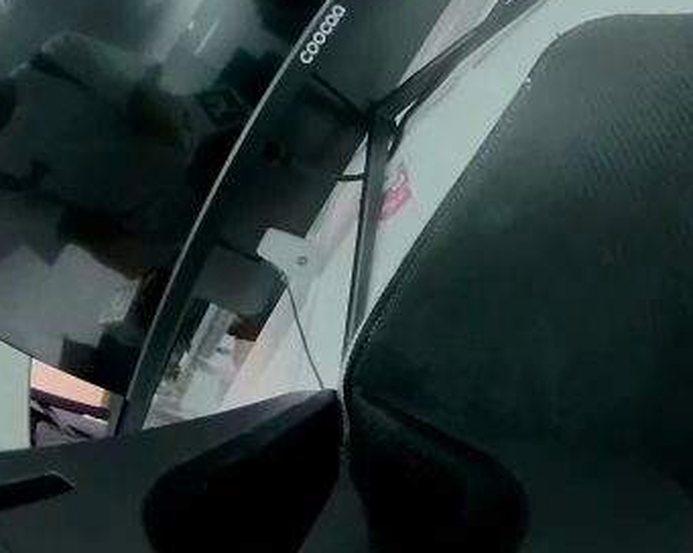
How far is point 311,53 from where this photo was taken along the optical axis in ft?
0.514

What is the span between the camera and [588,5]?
11.3cm

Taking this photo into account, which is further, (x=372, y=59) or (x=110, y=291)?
(x=372, y=59)

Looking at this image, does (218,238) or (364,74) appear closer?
(218,238)

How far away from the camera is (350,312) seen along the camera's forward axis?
199 mm

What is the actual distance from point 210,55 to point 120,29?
0.057 metres

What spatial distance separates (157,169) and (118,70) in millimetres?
64

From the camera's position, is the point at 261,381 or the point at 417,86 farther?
the point at 261,381

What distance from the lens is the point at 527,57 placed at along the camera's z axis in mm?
149

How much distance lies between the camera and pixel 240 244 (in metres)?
0.313

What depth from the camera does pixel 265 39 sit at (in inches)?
5.72

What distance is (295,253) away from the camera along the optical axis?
33.5 cm

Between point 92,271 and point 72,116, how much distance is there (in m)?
0.099

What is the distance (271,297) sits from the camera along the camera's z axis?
14.47 inches

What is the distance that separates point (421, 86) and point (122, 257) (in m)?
0.259

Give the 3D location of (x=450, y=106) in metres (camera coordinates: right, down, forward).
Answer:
(0.079, -0.126, 0.205)

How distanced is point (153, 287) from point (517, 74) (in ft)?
0.901

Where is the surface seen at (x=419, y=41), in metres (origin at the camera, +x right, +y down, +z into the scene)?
(0.079, -0.246, 0.267)

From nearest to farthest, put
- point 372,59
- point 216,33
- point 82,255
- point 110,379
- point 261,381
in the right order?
point 216,33 → point 82,255 → point 110,379 → point 372,59 → point 261,381

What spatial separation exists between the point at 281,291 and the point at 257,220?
0.328 feet

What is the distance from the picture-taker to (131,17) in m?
0.117

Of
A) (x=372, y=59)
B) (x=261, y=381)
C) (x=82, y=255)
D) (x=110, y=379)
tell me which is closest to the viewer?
(x=82, y=255)

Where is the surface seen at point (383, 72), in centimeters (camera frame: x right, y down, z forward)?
(3.6, -19.4, 25.6)
